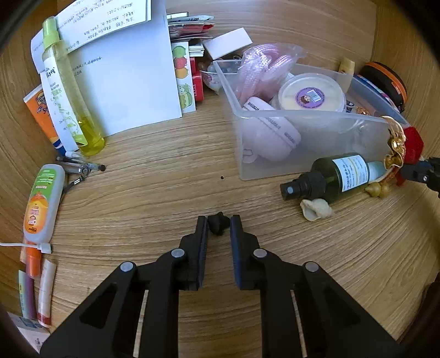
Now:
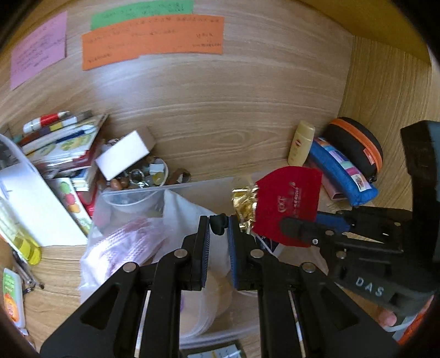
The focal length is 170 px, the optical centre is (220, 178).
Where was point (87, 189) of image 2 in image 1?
[201, 56]
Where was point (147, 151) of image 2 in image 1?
[251, 42]
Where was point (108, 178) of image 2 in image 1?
[213, 58]
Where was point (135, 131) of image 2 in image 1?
[242, 27]
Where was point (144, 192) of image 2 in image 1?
hidden
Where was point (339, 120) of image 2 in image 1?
[372, 63]
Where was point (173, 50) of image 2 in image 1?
out of view
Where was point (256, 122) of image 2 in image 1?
[313, 51]
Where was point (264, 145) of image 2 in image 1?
hidden
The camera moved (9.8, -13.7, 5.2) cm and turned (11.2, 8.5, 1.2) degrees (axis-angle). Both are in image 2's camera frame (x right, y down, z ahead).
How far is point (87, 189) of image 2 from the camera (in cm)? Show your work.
In image 1: (201, 56)
Lens distortion: too large to triangulate
Depth by eye ≈ 15.2 cm
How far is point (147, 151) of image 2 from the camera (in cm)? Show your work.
In image 1: (251, 42)
Lens distortion: too large to triangulate
Depth by eye ≈ 18.7 cm
